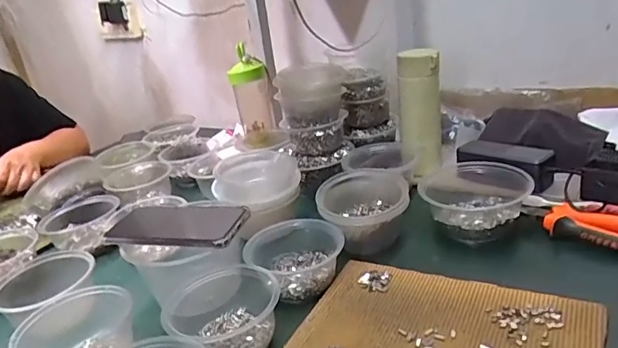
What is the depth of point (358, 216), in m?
0.599
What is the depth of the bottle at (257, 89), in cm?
98.5
